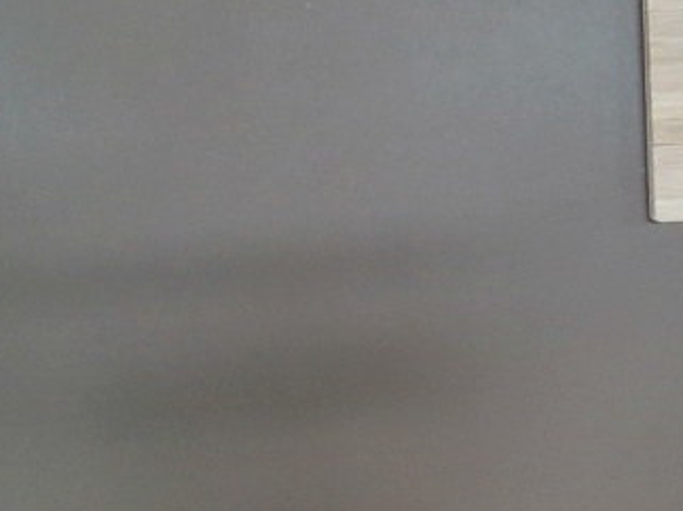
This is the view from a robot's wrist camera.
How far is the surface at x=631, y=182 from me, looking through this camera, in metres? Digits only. 0.577
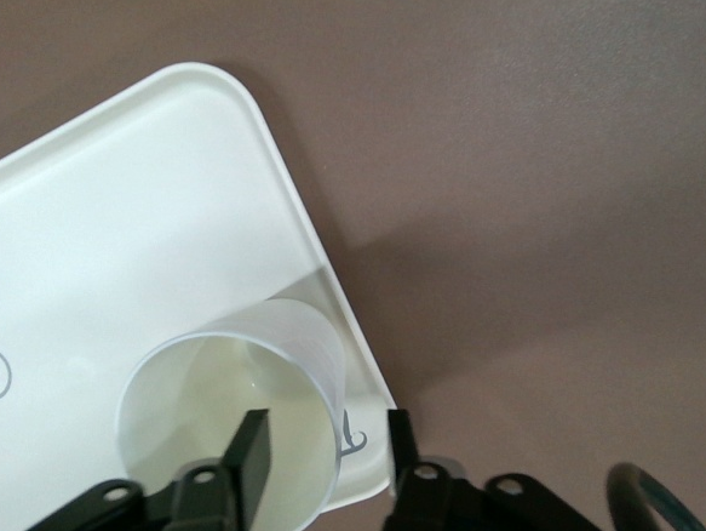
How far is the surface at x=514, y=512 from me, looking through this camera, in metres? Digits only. 0.099
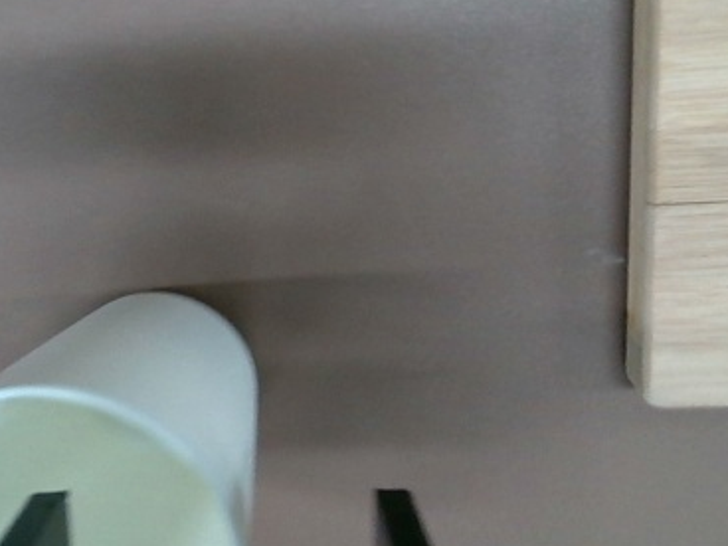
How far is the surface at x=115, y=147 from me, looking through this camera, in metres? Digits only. 0.204
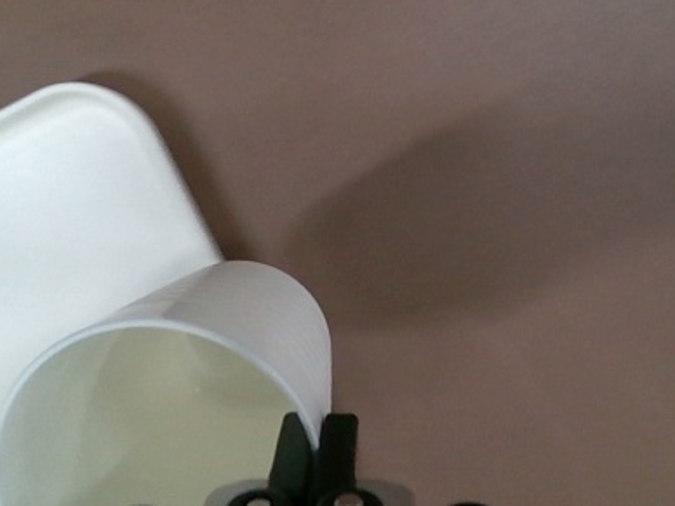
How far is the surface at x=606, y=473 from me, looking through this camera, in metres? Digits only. 0.280
